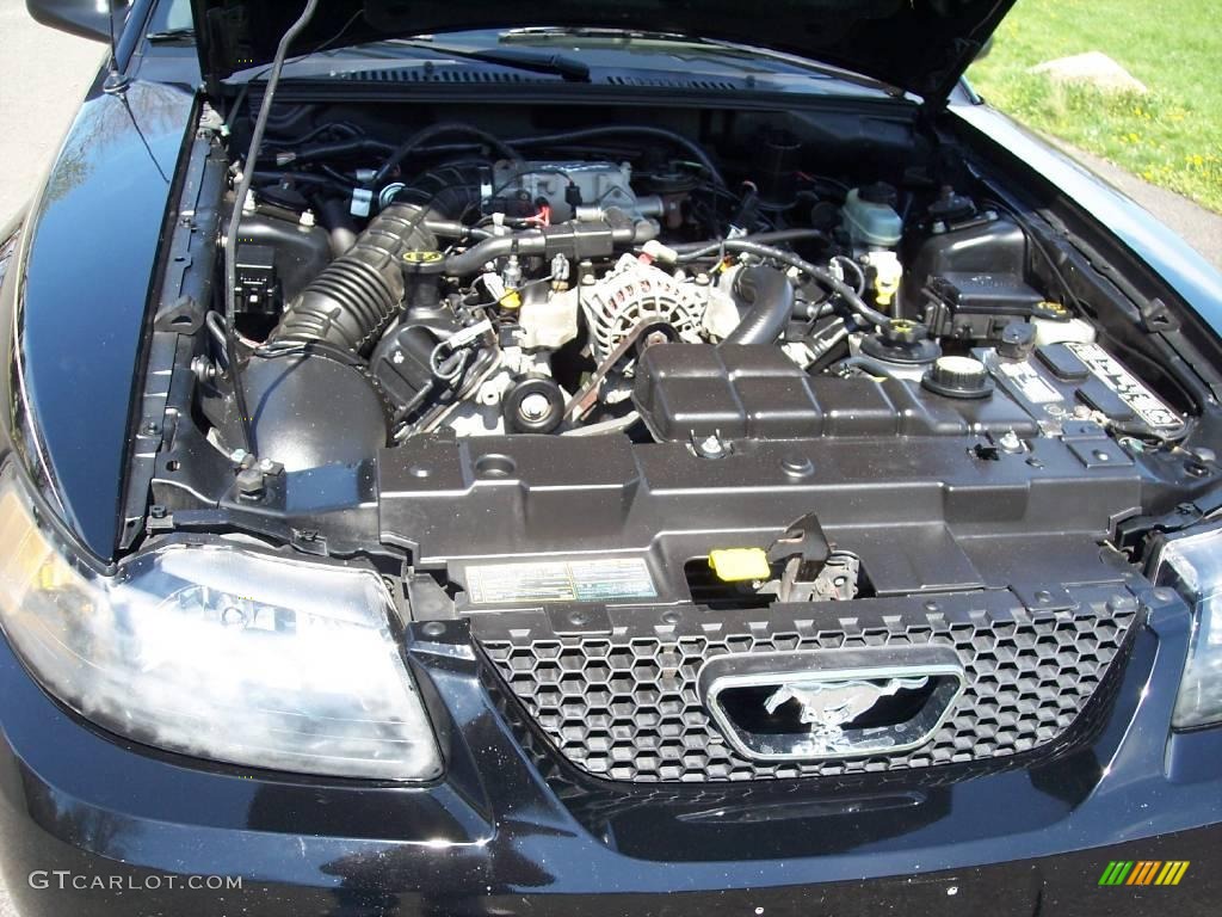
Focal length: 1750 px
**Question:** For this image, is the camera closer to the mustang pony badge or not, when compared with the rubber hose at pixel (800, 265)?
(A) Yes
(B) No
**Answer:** (A)

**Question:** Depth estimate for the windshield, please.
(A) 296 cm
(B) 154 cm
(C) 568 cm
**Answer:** (A)

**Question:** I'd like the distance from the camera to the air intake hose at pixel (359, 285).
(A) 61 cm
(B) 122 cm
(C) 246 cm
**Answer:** (C)

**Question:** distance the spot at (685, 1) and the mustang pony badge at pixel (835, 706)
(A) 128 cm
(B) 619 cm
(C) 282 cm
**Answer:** (A)

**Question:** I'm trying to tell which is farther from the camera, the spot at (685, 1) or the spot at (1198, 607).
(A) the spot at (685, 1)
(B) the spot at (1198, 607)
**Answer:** (A)

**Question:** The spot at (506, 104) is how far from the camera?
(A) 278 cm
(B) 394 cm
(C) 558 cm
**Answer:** (A)

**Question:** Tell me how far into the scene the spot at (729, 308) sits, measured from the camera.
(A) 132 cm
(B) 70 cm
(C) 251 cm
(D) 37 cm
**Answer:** (C)

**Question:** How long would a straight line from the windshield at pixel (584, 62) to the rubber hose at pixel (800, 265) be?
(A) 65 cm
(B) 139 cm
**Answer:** (A)

